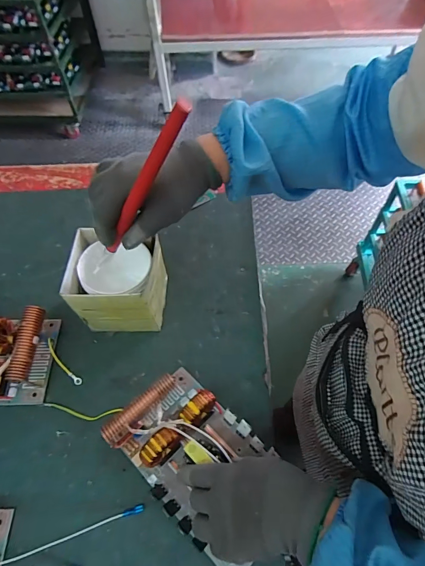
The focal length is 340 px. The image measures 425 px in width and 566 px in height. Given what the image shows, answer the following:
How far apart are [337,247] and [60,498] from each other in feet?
4.795

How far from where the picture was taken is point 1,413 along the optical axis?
46.1 centimetres

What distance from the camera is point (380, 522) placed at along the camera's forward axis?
0.242 meters

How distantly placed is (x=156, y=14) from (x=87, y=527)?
231.0cm

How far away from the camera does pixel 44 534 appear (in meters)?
0.383

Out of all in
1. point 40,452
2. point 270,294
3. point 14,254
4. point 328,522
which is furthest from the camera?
point 270,294

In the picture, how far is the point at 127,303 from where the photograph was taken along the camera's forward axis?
436 millimetres

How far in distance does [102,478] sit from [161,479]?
0.254 ft

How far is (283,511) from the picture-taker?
0.276 meters

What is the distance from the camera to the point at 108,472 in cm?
41.6

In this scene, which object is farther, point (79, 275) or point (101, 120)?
point (101, 120)

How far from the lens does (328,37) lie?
1.880 metres

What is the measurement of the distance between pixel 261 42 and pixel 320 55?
759 mm

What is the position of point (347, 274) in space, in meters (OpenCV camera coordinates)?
(0.601, -0.031, 1.454)

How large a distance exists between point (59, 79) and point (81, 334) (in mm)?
2177

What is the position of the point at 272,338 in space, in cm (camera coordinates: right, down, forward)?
(23.8, 22.2, 127.9)

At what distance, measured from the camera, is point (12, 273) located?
594 mm

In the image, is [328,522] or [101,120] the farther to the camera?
[101,120]

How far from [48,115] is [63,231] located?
216.1 cm

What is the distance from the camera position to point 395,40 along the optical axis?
1923 millimetres

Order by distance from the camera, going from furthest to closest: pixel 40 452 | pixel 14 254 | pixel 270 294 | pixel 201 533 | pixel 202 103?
pixel 202 103, pixel 270 294, pixel 14 254, pixel 40 452, pixel 201 533

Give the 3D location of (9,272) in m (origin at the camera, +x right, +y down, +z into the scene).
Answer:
(-0.340, -0.014, 0.596)

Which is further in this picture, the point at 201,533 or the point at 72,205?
the point at 72,205
